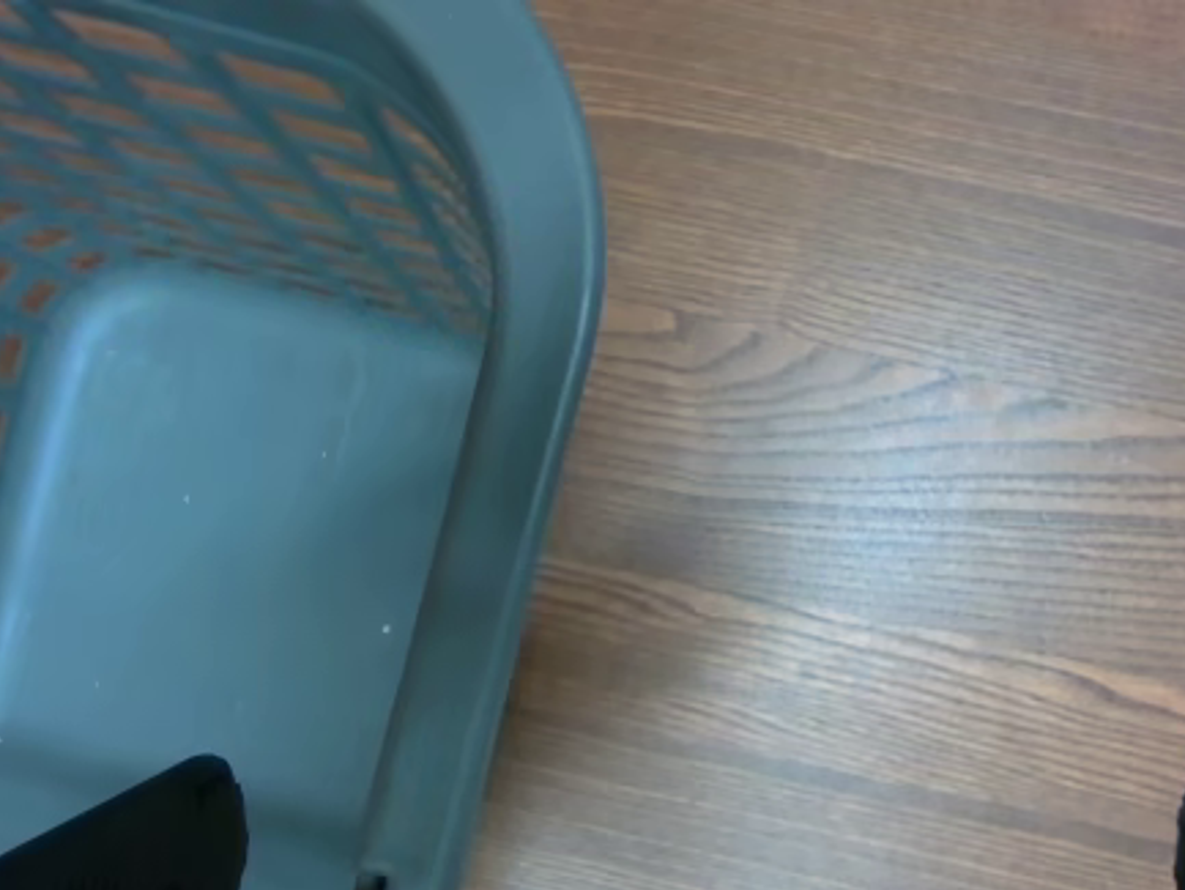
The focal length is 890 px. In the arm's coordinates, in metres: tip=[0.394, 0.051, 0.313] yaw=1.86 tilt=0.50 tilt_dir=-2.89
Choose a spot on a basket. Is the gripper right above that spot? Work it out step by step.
Basket: pixel (296, 165)
Going straight down, the gripper lands at: (681, 594)
Gap right in the image ≈ -0.111 m
Gap up in the image ≈ 0.131 m
Image right, in the arm's axes = (cos(yaw), sin(yaw)) = (cos(1.86), sin(1.86)) = (-0.285, 0.958)
Image up, in the arm's axes = (-sin(yaw), cos(yaw)) = (-0.958, -0.285)
Move = gap right * image right + gap up * image up = -0.111 * (-0.285, 0.958) + 0.131 * (-0.958, -0.285) = (-0.094, -0.144) m
Target = tip + move = (0.394, 0.051) + (-0.094, -0.144) = (0.300, -0.093) m
Length of the move = sqrt((-0.094)^2 + (-0.144)^2) = 0.172 m
Lined up (within 0.02 m)? 0.172 >= 0.02, so no
